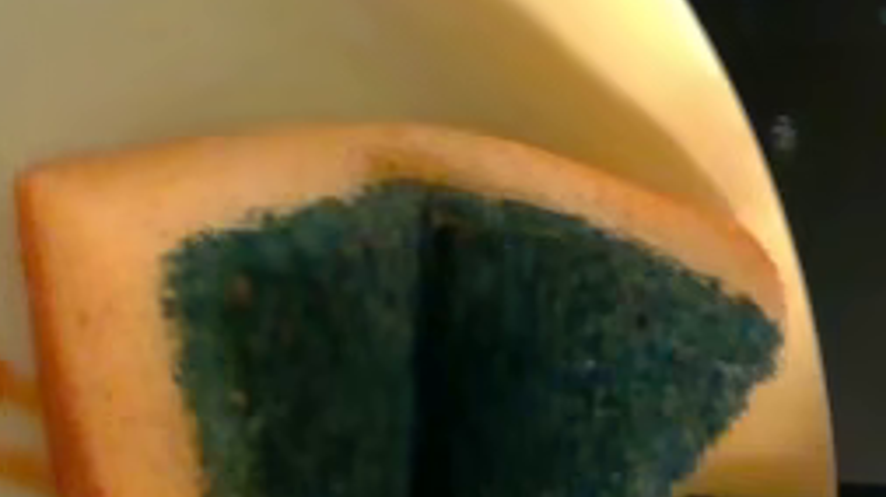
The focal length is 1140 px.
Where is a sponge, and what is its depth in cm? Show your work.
Pixel: (411, 341)
Edge pixels: (71, 465), (747, 393)
Apparent size = √((747 - 71)² + (465 - 393)²) = 680 px
Physical size ≈ 5.2 cm
Depth = focal length × physical size / apparent size = 1140 × 5.2 / 680 = 8.7 cm
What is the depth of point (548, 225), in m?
0.085
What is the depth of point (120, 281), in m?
0.082
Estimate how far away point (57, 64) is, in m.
0.082
